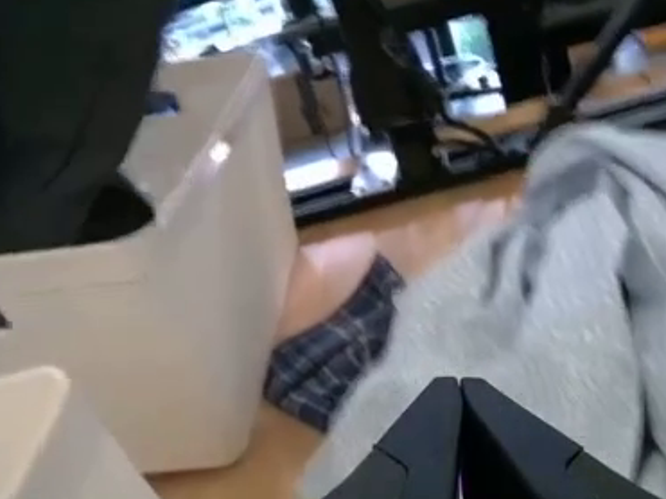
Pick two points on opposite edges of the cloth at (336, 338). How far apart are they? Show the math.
True span ≈ 15.8 cm
Edge pixels: (286, 409), (390, 265)
Span in pixels = √((390 - 286)² + (409 - 265)²) = 178 px
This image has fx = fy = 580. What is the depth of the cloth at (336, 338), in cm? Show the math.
Depth = focal length · true span / span in pixels = 580 · 15.8 / 178 = 51.5 cm
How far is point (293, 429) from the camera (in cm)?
46.0
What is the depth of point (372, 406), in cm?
24.2
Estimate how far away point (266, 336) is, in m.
0.52
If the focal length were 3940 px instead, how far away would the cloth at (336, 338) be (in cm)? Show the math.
Depth = focal length · true span / span in pixels = 3940 · 15.8 / 178 = 349.7 cm
